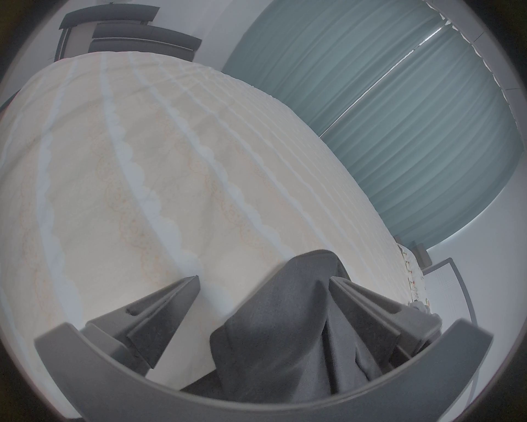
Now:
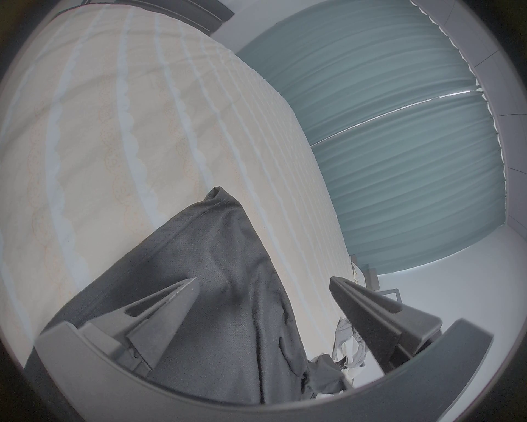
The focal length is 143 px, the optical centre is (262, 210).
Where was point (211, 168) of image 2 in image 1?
[222, 162]
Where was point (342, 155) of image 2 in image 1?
[353, 135]
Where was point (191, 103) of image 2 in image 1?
[185, 109]
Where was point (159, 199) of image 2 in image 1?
[162, 201]
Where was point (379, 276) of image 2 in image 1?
[428, 250]
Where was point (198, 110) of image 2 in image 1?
[193, 114]
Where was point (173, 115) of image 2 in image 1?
[167, 121]
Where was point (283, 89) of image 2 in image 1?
[274, 92]
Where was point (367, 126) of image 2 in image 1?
[366, 99]
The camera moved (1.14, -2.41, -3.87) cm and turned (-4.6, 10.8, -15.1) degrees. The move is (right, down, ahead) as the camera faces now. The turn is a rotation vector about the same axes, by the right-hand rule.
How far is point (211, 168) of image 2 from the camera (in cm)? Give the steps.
In image 1: (222, 162)
Lens distortion: small
Corrected for the turn = (222, 162) rotated by (4.6, -10.8, 15.1) degrees = (207, 132)
Shift in y = 132 - 168 = -36 px
Pixels from centre = 132 - 210 = -78 px
Depth = (focal length · move down - pixels from centre · move ahead) / shift = (143 · (-2.41) - (-78) · (-3.87)) / (-36) = (-344.63 - 301.86) / (-36) = -646.49 / (-36) = 18.0 cm
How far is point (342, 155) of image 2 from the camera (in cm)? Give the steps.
In image 1: (353, 135)
Lens distortion: too large to triangulate
Depth by eye ≈ 122.6 cm
